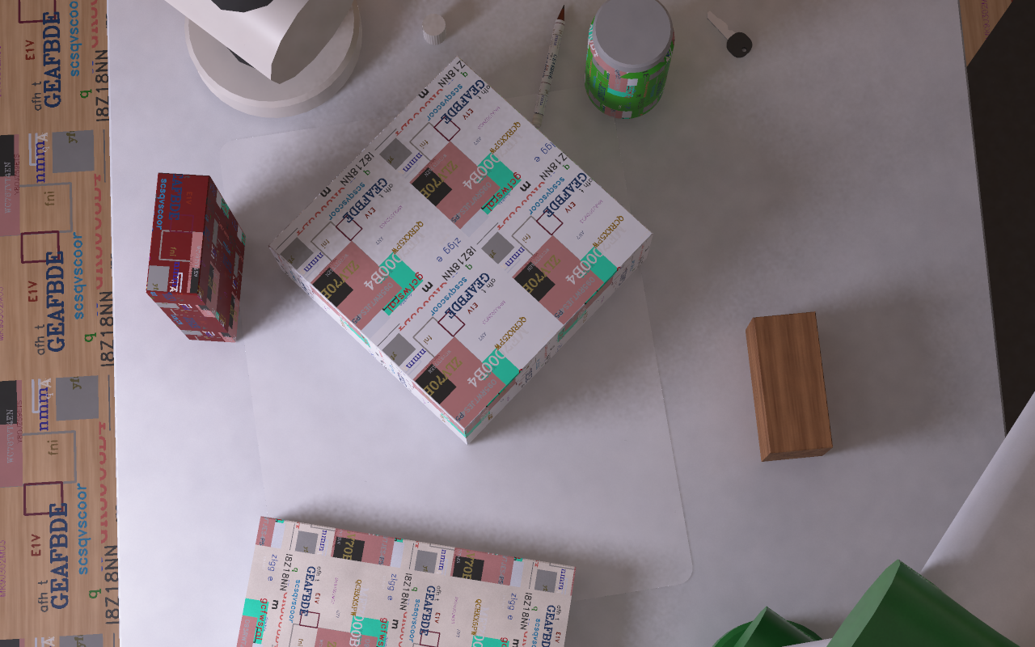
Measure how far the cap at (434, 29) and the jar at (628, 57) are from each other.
About 0.19 m
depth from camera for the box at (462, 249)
About 1.46 m
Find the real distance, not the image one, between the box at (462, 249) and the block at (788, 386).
About 0.27 m
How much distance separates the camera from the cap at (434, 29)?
About 1.56 m
